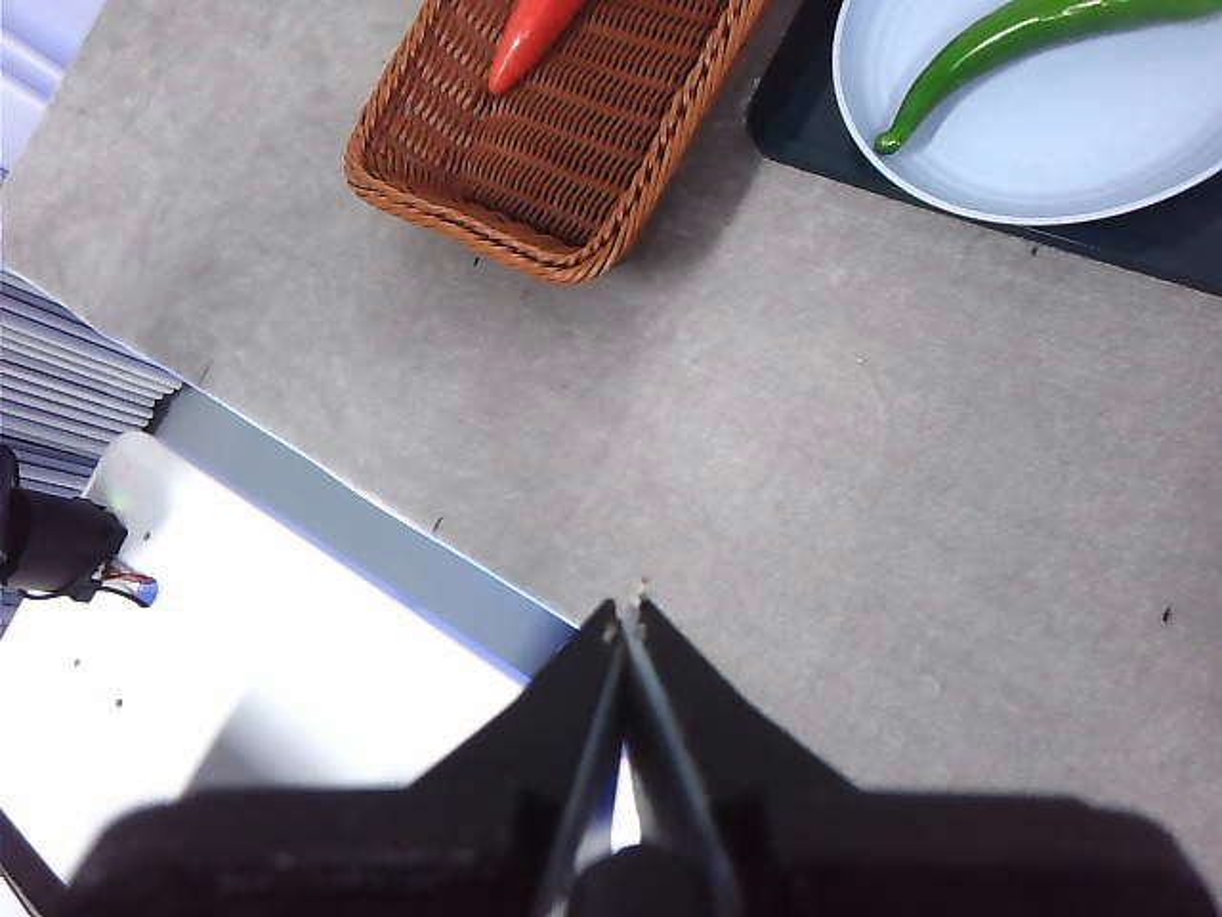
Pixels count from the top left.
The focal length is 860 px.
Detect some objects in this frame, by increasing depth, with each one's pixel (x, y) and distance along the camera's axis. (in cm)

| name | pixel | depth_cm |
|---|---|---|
| light blue plate | [1100, 127] | 38.3 |
| black tray | [795, 119] | 44.6 |
| brown wicker basket | [556, 176] | 48.5 |

